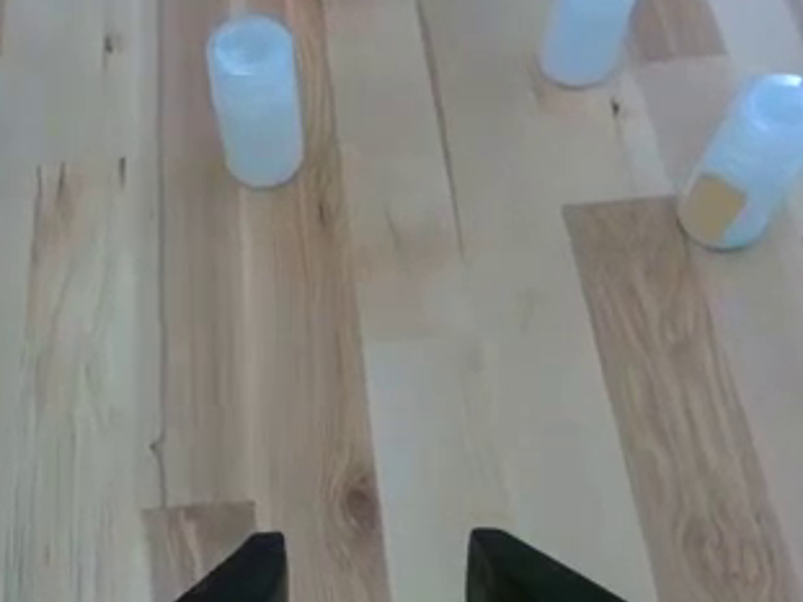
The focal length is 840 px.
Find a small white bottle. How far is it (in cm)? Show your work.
Position in the image: (254, 50)
Opposite edges: (248, 16), (263, 186)
Apparent span = √((263 - 248)² + (186 - 16)²) = 171 px
Real span ≈ 6.5 cm
Depth = focal length × real span / apparent span = 840 × 6.5 / 171 = 31.9 cm
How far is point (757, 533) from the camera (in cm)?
28.3
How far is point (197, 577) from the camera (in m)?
0.286
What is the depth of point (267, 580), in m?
0.090
